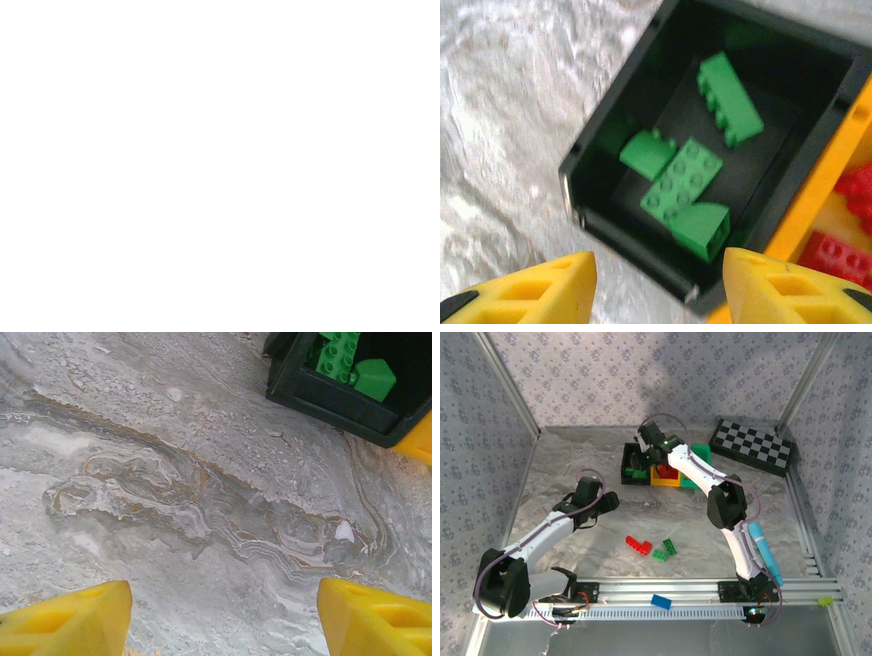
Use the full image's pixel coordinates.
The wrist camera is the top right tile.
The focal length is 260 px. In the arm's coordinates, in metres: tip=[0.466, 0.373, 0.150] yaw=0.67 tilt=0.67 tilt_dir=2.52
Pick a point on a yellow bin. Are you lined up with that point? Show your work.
Yellow bin: at (818, 195)
Where the gripper would land, going straight down: (687, 239)
Error right in the image ≈ 0.068 m
Error up in the image ≈ 0.024 m
Image right, in the arm's axes = (cos(yaw), sin(yaw)) = (cos(0.67), sin(0.67)) = (0.784, 0.621)
Image up, in the arm's axes = (-sin(yaw), cos(yaw)) = (-0.621, 0.784)
Move = error right × image right + error up × image up = 0.068 × (0.784, 0.621) + 0.024 × (-0.621, 0.784) = (0.038, 0.061) m
Goal = tip + move = (0.466, 0.373) + (0.038, 0.061) = (0.504, 0.434) m
Length of the move = √(0.038² + 0.061²) = 0.072 m
Lined up (within 0.02 m)? 0.072 ≥ 0.02, so no
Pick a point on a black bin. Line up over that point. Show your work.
Black bin: at (622, 236)
Where the gripper would land, going straight down: (687, 239)
Error right in the image ≈ -0.043 m
Error up in the image ≈ 0.002 m
Image right, in the arm's axes = (cos(yaw), sin(yaw)) = (cos(0.67), sin(0.67)) = (0.784, 0.621)
Image up, in the arm's axes = (-sin(yaw), cos(yaw)) = (-0.621, 0.784)
Move = error right × image right + error up × image up = -0.043 × (0.784, 0.621) + 0.002 × (-0.621, 0.784) = (-0.035, -0.025) m
Goal = tip + move = (0.466, 0.373) + (-0.035, -0.025) = (0.431, 0.348) m
Length of the move = √((-0.035)² + (-0.025)²) = 0.043 m
Already lined up (within 0.02 m)? 0.043 ≥ 0.02, so no
